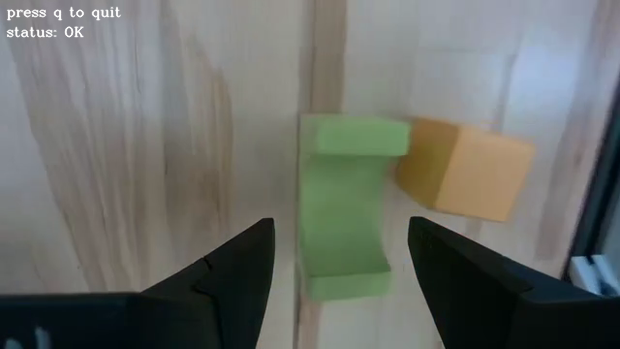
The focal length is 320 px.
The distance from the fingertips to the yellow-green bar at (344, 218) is 0.3 inches.
